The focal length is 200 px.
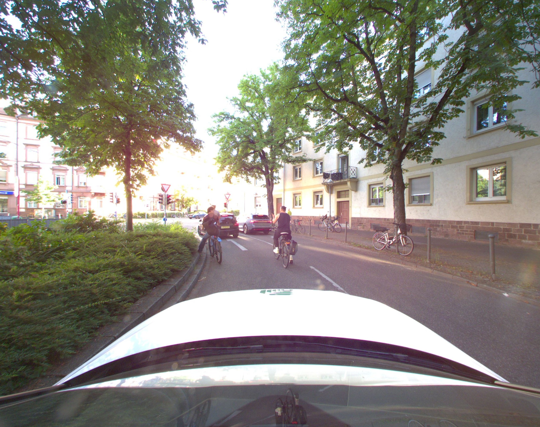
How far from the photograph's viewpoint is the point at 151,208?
4497 cm

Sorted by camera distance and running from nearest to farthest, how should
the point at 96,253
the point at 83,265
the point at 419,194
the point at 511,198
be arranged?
1. the point at 83,265
2. the point at 96,253
3. the point at 511,198
4. the point at 419,194

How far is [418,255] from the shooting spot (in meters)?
6.78

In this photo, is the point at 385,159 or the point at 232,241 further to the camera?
the point at 232,241

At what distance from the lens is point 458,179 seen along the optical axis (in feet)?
32.2

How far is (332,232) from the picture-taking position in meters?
14.1

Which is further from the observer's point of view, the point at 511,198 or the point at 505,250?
the point at 511,198

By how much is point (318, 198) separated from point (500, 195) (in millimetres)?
12934

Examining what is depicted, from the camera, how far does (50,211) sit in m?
33.0

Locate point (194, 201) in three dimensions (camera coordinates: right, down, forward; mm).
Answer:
(-19501, -2733, 49521)

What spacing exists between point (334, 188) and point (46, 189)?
41677 mm

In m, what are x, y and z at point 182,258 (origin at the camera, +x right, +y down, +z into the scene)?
(-2.20, 1.10, 4.89)

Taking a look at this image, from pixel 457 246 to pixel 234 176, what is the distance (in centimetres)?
2033

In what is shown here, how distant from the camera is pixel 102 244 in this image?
16.7 ft

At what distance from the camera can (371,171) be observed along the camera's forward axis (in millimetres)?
14717

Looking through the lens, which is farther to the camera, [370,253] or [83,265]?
[370,253]

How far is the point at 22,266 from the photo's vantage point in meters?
3.06

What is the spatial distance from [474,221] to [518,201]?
160 cm

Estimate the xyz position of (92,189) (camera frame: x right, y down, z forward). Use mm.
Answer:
(-30564, -3799, 34047)

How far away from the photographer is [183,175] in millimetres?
53799

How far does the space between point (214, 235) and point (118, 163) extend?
774cm

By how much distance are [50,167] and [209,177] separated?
34758 mm

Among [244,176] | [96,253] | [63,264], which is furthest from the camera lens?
[244,176]
